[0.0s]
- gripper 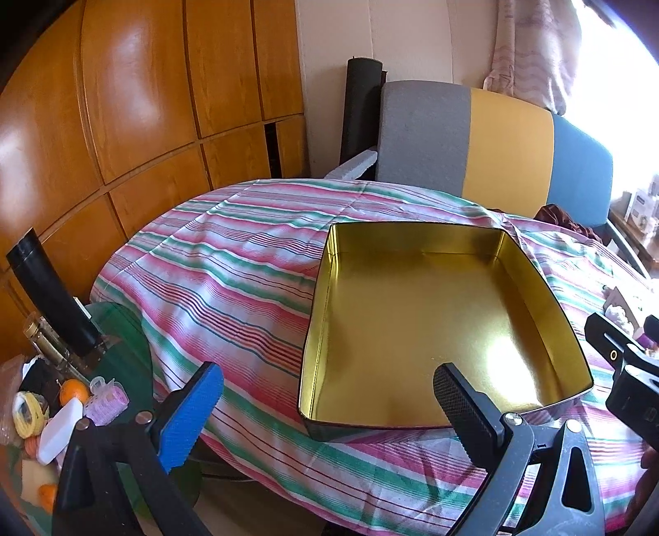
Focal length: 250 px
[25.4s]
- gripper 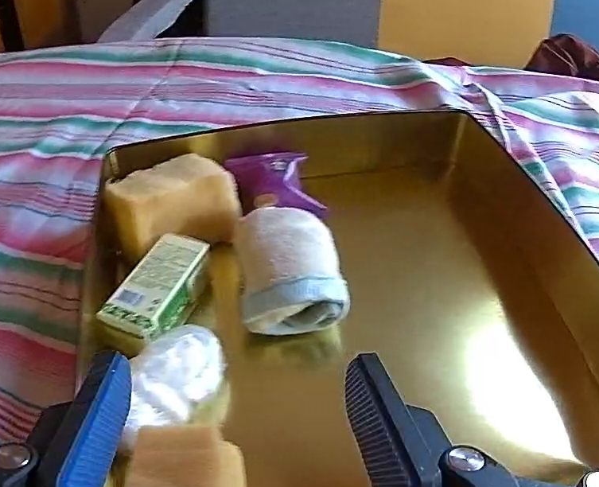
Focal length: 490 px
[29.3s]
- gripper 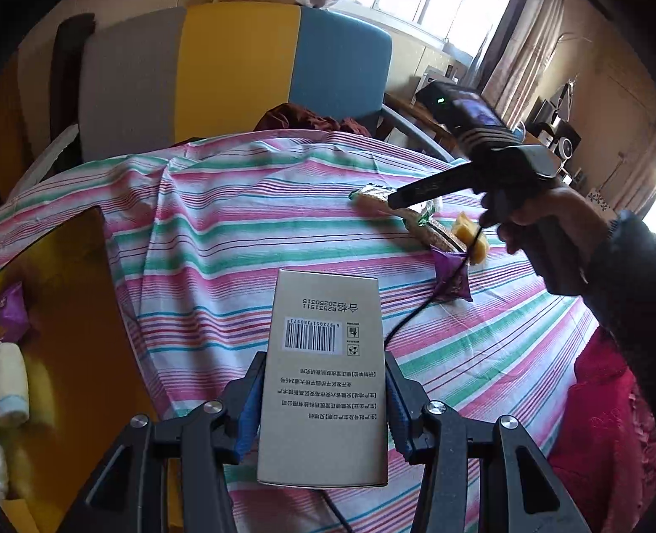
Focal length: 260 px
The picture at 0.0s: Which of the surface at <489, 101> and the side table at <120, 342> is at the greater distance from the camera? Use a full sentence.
For the surface at <489, 101> versus the side table at <120, 342>, the deeper object is the surface at <489, 101>.
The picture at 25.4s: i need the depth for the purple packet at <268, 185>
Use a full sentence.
From where the picture was taken, the purple packet at <268, 185> is about 12.5 inches away.
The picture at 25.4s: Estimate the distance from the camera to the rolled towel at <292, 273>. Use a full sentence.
From where the picture was taken, the rolled towel at <292, 273> is about 9.8 inches away.
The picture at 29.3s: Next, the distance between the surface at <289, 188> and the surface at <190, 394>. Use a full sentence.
The surface at <289, 188> and the surface at <190, 394> sit about 10.4 inches from each other.
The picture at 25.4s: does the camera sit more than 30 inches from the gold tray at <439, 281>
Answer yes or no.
No
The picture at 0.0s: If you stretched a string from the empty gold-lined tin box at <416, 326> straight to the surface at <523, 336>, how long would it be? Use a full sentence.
The actual distance between the empty gold-lined tin box at <416, 326> and the surface at <523, 336> is close to 5.6 inches.
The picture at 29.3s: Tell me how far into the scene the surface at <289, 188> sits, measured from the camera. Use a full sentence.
The range from the camera to the surface at <289, 188> is 12.8 inches.
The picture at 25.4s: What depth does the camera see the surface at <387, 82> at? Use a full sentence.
The z-distance from the camera to the surface at <387, 82> is 19.5 inches.
